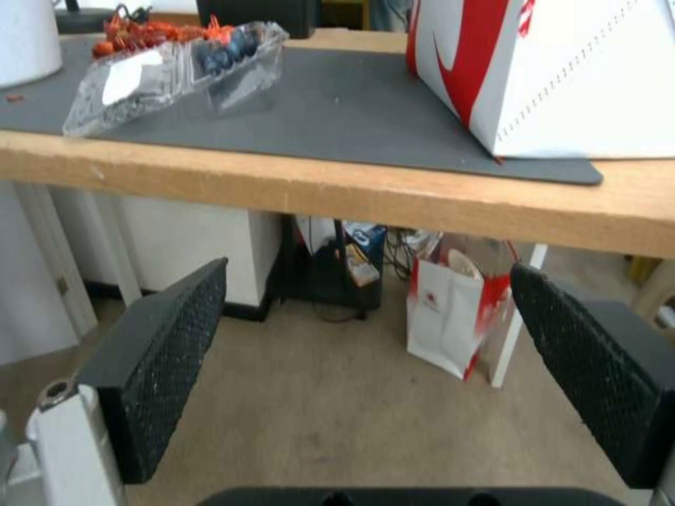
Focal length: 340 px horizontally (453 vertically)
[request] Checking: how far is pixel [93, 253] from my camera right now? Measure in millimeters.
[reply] about 1248 millimeters
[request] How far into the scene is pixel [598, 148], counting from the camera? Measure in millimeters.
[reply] about 280 millimeters
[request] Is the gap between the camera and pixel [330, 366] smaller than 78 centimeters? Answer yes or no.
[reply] no
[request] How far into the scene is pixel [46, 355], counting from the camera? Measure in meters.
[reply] about 1.185 meters
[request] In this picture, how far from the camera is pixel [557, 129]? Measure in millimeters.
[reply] about 269 millimeters
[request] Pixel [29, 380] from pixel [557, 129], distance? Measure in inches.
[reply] about 59.3 inches
